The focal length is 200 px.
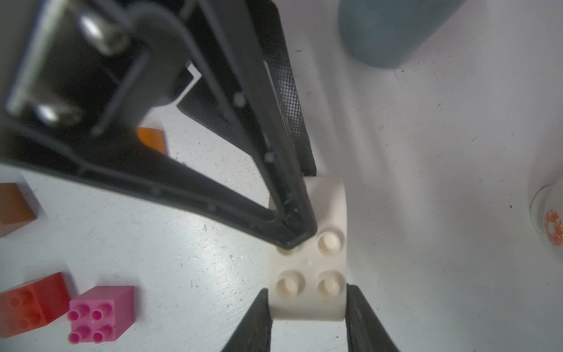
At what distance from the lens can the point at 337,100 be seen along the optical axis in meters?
0.17

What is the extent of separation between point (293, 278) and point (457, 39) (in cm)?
24.1

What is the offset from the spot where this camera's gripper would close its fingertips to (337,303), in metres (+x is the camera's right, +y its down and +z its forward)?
(0.015, -0.004, -0.013)

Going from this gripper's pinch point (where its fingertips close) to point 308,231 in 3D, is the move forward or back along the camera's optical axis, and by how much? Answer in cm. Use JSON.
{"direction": "back", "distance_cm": 2.1}

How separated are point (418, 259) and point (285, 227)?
0.17m

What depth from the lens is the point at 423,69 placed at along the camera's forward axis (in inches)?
7.02

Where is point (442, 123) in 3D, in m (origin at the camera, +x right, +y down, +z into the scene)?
(0.140, -0.049, 0.182)

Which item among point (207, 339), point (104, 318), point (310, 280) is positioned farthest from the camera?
point (207, 339)

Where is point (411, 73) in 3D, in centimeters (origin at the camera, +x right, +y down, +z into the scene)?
(11.0, -9.1, 17.7)

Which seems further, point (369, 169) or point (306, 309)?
point (369, 169)

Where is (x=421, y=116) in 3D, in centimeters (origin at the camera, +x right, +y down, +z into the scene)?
(12.0, -5.5, 18.0)

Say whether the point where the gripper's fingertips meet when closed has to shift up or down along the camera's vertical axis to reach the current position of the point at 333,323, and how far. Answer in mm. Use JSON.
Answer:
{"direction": "down", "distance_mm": 71}

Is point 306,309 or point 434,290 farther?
point 434,290

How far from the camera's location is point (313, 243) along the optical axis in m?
0.08

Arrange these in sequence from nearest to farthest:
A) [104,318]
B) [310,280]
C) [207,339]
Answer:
[310,280], [104,318], [207,339]

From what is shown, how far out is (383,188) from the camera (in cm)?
18.0

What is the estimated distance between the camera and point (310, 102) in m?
0.17

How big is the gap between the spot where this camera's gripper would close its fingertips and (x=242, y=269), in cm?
9.5

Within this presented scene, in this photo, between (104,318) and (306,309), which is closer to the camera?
(306,309)

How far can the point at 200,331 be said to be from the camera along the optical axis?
0.572ft

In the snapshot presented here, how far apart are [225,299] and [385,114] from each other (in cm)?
21.0

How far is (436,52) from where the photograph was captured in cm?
17.8

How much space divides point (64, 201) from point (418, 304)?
0.32 metres

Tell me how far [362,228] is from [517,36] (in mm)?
223

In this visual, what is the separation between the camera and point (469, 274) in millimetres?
190

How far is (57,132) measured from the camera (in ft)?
0.14

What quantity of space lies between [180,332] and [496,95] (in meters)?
0.35
